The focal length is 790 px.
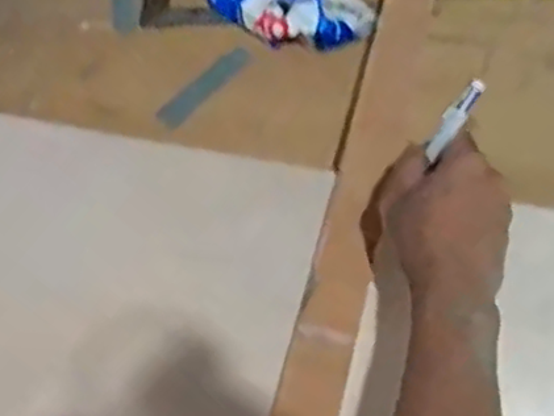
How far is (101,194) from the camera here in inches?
25.26

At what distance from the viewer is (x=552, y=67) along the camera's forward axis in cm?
75.2

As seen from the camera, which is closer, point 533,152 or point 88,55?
point 533,152

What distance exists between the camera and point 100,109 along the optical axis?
0.769m

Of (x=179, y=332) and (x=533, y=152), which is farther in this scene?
(x=533, y=152)

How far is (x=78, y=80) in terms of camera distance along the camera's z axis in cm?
78.5

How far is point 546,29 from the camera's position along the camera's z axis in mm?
774

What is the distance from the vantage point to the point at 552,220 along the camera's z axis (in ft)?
2.117

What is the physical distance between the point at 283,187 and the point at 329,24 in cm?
22.3

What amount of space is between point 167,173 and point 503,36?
35.4 cm

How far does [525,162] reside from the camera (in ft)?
2.254

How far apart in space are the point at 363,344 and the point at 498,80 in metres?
0.316

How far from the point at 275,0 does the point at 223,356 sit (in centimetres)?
39.0

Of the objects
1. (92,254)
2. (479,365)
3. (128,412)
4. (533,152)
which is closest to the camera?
(479,365)

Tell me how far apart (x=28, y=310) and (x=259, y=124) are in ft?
0.947

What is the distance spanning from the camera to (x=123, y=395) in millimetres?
523

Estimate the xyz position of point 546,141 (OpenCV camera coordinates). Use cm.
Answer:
(23.8, -5.7, 70.2)

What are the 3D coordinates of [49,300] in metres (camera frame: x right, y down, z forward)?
(-0.178, 0.073, 0.611)

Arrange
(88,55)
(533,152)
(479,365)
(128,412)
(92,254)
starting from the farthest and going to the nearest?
(88,55), (533,152), (92,254), (128,412), (479,365)

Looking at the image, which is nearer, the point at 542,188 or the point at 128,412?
the point at 128,412

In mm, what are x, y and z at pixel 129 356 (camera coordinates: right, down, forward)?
(-103, 104, 542)

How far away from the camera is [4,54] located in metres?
0.812

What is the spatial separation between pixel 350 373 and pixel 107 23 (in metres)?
0.479
